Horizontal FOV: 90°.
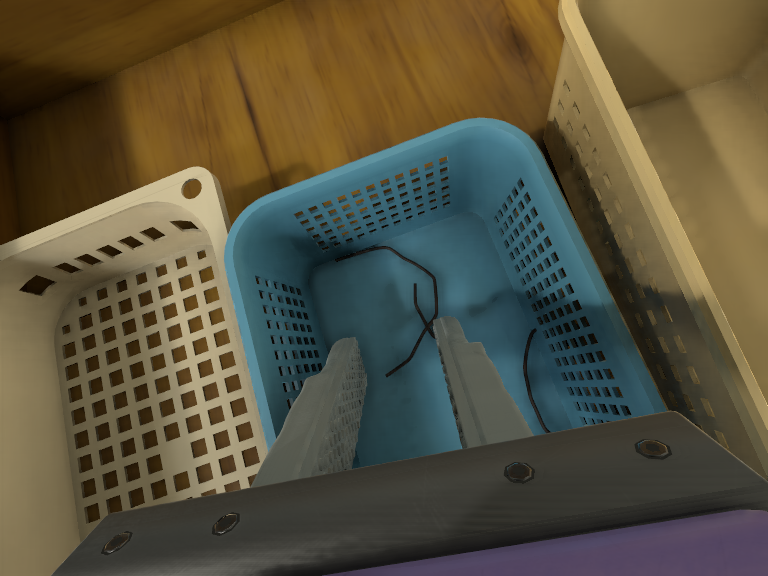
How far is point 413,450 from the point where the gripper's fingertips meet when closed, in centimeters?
5.8

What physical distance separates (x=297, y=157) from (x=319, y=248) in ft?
0.243

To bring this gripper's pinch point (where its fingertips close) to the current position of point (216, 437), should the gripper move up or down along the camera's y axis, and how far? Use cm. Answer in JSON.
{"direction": "down", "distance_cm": 5.5}

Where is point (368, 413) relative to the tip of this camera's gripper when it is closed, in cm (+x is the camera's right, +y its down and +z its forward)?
(-1.6, 3.8, 2.5)

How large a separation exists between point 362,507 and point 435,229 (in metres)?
0.179

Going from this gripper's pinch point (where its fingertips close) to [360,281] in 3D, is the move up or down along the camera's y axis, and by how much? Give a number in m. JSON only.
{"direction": "up", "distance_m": 0.034}

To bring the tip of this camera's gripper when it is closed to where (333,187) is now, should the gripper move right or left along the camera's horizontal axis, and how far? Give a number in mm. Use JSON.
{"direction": "left", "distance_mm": 30}

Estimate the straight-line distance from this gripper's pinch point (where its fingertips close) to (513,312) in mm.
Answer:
70

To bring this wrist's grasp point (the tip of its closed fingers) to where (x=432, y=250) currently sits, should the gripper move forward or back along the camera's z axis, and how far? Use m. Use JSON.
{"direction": "forward", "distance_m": 0.038}

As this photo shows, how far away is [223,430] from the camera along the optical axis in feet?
0.712

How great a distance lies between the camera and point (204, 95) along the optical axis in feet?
0.881

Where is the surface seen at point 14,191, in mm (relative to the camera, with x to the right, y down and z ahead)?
(-264, -69, 274)

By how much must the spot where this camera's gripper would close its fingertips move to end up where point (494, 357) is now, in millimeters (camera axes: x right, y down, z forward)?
(52, 7, 21)

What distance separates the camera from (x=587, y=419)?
17.7 cm

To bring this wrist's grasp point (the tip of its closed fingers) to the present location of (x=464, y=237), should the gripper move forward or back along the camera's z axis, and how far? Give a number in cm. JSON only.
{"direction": "forward", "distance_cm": 3.7}

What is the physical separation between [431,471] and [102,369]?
0.813 ft

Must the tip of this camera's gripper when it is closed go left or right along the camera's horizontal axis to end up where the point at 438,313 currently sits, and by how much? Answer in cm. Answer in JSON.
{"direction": "right", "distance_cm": 2.3}

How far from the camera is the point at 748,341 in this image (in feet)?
0.621

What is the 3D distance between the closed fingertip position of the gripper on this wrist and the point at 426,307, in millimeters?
41

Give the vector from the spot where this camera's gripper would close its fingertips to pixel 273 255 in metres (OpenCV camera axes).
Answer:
(-0.063, -0.046, 0.011)
